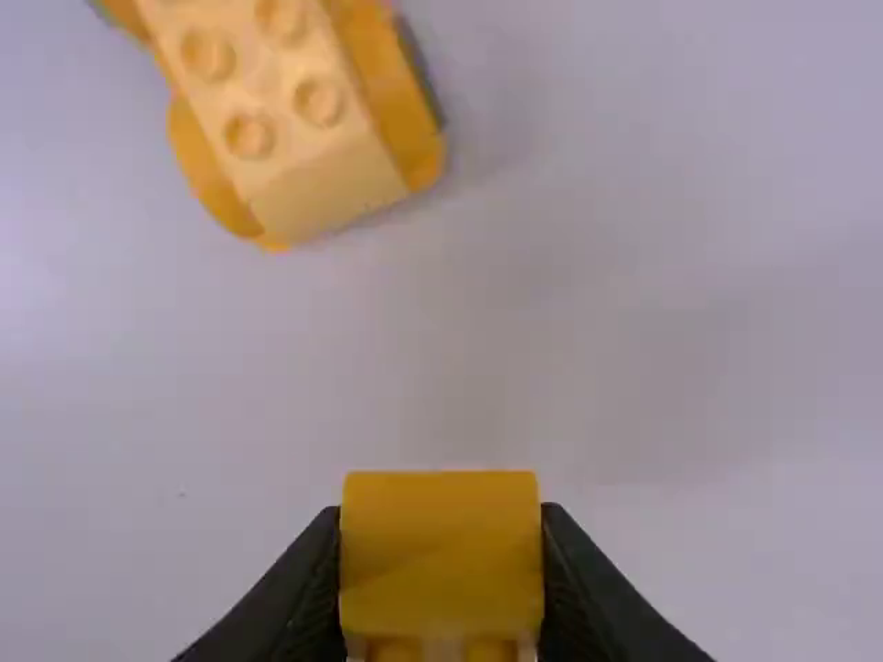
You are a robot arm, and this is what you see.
Say the depth of the yellow block @ (442, 571). Reply in plain English. Answer: Looking through the camera, the yellow block @ (442, 571) is about 8.3 centimetres away.
